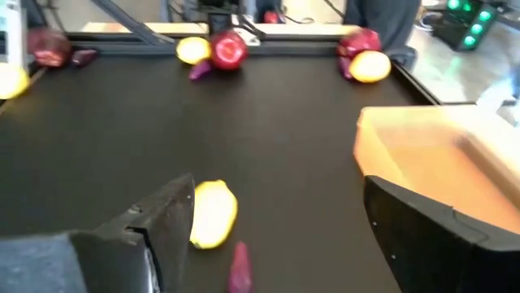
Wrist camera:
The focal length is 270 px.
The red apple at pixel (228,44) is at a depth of 499 millimeters.
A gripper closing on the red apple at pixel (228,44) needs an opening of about 68 millimeters.
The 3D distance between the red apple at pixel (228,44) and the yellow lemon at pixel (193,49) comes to 77 millimeters.
